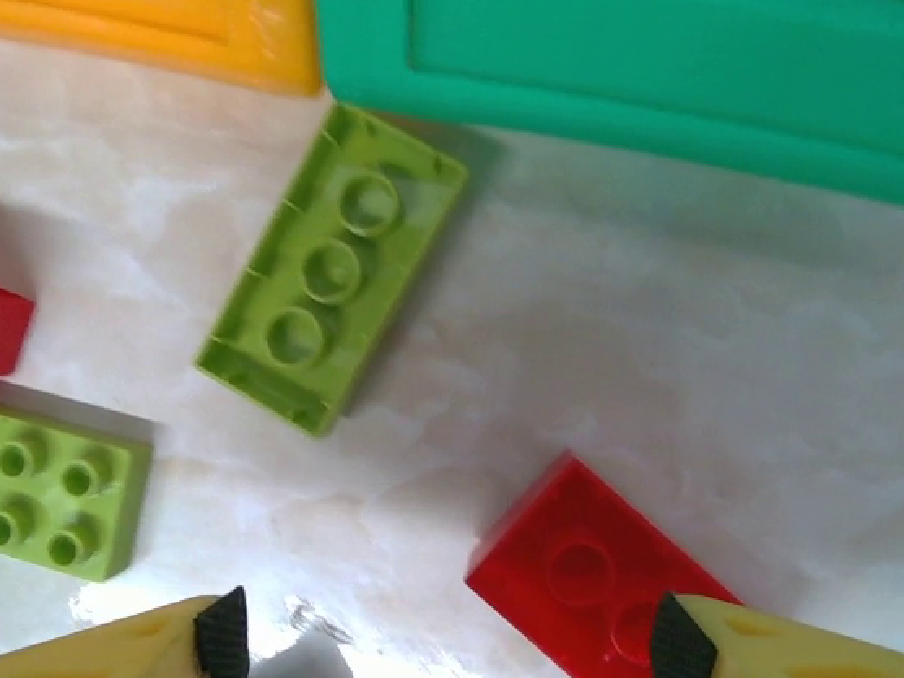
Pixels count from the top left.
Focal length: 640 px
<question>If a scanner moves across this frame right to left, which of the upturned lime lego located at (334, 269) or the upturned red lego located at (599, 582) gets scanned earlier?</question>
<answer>the upturned red lego</answer>
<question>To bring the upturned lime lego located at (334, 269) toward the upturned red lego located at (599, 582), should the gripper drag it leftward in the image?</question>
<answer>no</answer>
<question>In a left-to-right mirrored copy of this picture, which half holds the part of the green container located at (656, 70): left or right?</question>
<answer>left</answer>
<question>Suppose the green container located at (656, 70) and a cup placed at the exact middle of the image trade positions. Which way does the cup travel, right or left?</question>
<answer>right</answer>
